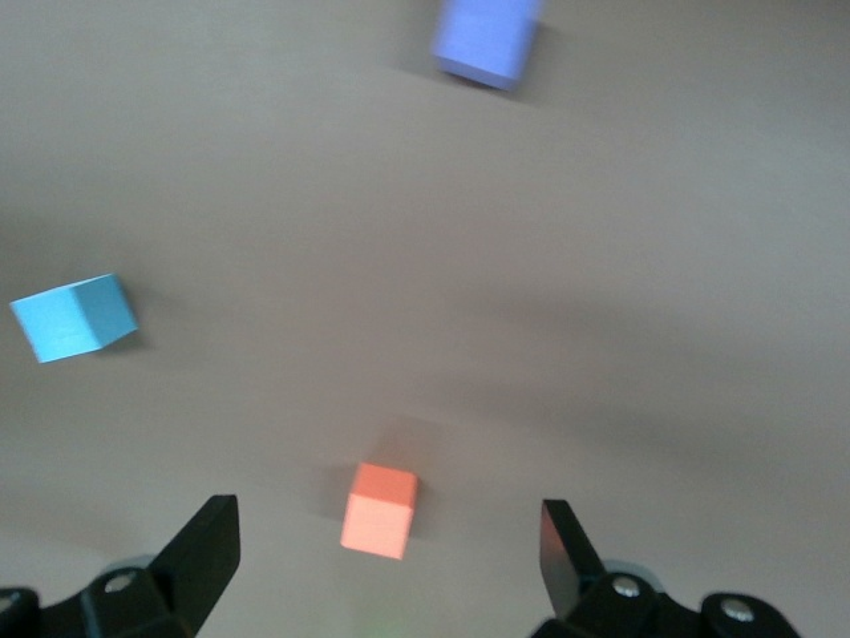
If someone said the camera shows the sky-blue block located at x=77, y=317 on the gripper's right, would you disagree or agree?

Disagree

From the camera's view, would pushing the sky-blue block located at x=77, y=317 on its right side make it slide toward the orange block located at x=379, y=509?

No

